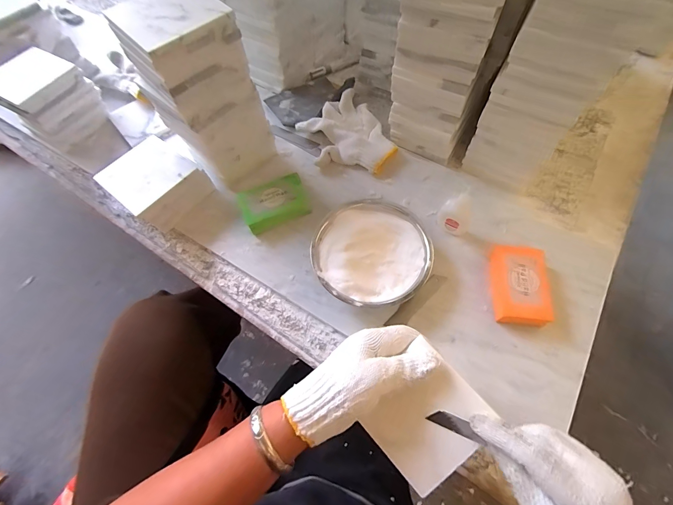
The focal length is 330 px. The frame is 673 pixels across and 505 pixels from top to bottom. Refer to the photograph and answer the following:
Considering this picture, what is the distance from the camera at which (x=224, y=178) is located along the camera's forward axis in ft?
1.66

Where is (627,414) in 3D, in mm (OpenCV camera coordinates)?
(942, 523, 1055)

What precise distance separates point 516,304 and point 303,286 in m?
0.26

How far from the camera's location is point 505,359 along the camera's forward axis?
394mm

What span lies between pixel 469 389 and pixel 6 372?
1655mm

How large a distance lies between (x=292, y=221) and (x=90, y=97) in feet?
1.37

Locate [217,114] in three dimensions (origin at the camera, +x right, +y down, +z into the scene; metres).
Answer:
(-0.149, -0.175, 0.420)

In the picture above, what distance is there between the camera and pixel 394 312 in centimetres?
42.4

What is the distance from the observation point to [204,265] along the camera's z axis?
482 millimetres

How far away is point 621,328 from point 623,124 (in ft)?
3.03

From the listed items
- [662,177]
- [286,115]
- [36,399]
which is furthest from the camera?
[662,177]

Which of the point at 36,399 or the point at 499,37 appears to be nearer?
the point at 499,37

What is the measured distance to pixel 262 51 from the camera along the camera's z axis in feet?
1.85

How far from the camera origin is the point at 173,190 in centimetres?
46.3

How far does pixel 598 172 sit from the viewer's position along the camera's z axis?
0.51 meters

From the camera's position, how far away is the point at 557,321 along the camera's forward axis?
0.40 meters

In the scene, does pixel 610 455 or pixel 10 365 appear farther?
pixel 10 365

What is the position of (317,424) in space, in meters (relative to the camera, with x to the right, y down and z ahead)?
(-0.015, 0.140, 0.278)

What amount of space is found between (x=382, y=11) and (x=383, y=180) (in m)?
0.26

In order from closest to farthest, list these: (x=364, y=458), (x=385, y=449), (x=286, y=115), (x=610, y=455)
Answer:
(x=385, y=449) < (x=364, y=458) < (x=286, y=115) < (x=610, y=455)

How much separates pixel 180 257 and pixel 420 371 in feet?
1.22

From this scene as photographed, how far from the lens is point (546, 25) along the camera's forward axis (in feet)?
1.00

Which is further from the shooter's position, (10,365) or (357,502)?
(10,365)
